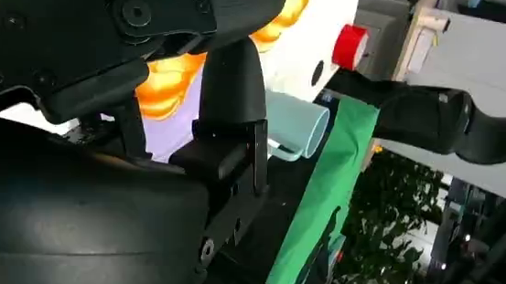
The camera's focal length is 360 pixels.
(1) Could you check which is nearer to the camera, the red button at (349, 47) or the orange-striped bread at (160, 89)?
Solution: orange-striped bread
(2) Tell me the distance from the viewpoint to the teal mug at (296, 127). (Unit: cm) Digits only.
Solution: 50.2
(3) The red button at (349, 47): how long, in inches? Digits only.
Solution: 3.7
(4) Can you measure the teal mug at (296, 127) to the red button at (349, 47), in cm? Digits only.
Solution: 34.6
